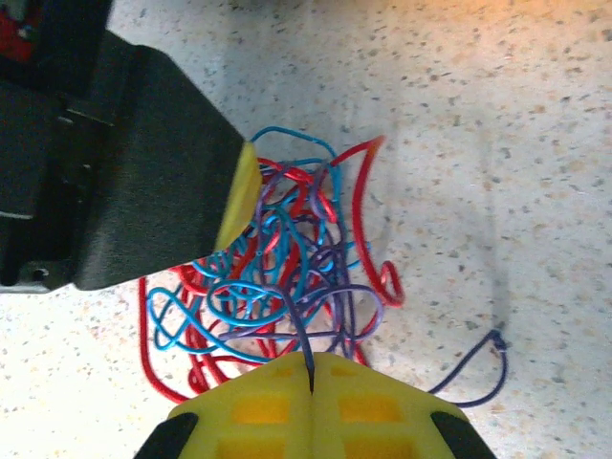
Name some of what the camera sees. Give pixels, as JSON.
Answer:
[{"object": "cables", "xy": [278, 277]}]

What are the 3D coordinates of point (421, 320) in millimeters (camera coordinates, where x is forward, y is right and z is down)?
(144, 44, 34)

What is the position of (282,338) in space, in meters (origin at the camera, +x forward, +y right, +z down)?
(0.153, -0.010, 0.043)

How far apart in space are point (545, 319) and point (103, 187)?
143 mm

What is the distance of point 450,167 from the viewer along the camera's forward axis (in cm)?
14.5

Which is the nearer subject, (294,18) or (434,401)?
(434,401)

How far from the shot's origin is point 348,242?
0.155 metres

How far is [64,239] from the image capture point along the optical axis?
8.7 cm

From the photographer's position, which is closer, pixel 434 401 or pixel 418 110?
pixel 434 401

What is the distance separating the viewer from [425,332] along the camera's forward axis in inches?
5.62

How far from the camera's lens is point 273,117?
0.574 feet

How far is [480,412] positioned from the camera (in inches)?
5.25

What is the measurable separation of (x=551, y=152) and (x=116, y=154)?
14.0 cm

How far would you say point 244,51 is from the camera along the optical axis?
0.184m

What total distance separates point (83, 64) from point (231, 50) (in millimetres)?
142

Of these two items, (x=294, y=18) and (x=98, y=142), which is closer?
(x=98, y=142)

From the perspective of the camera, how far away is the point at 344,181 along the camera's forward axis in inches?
6.28

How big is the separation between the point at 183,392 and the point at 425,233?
0.133 m
